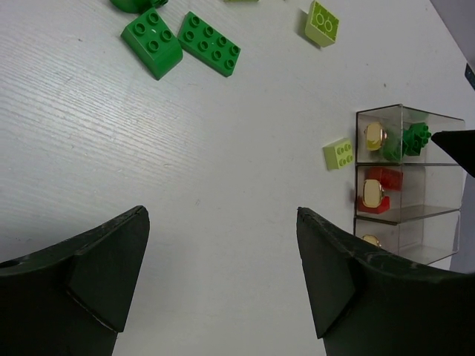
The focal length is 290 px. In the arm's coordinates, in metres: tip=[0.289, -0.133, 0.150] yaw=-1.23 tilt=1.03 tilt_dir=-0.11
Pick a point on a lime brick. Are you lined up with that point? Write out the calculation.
Lime brick: at (338, 152)
Where the gripper would land if lowered straight down: (136, 198)
Gap right in the picture ≈ 0.252 m
Gap up in the picture ≈ 0.054 m
Picture right, in the arm's axes = (cos(yaw), sin(yaw)) = (cos(-1.23), sin(-1.23)) = (0.334, -0.942)
Picture up, in the arm's axes = (-sin(yaw), cos(yaw)) = (0.942, 0.334)
Move = gap right · picture right + gap up · picture up = 0.252 · (0.334, -0.942) + 0.054 · (0.942, 0.334) = (0.135, -0.219) m
Target = tip + move = (0.289, -0.133) + (0.135, -0.219) = (0.424, -0.352) m
Distance to move = √(0.135² + (-0.219)²) = 0.257 m
Lined up (within 0.02 m)? 0.257 ≥ 0.02, so no
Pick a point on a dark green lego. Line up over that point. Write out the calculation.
Dark green lego: at (200, 40)
Where the gripper would land if lowered straight down: (136, 198)
Gap right in the picture ≈ 0.055 m
Gap up in the picture ≈ 0.151 m
Picture right, in the arm's axes = (cos(yaw), sin(yaw)) = (cos(-1.23), sin(-1.23)) = (0.334, -0.942)
Picture up, in the arm's axes = (-sin(yaw), cos(yaw)) = (0.942, 0.334)
Move = gap right · picture right + gap up · picture up = 0.055 · (0.334, -0.942) + 0.151 · (0.942, 0.334) = (0.161, -0.001) m
Target = tip + move = (0.289, -0.133) + (0.161, -0.001) = (0.450, -0.134) m
Distance to move = √(0.161² + (-0.001)²) = 0.161 m
Lined up to begin with (within 0.02 m)? 0.161 ≥ 0.02, so no
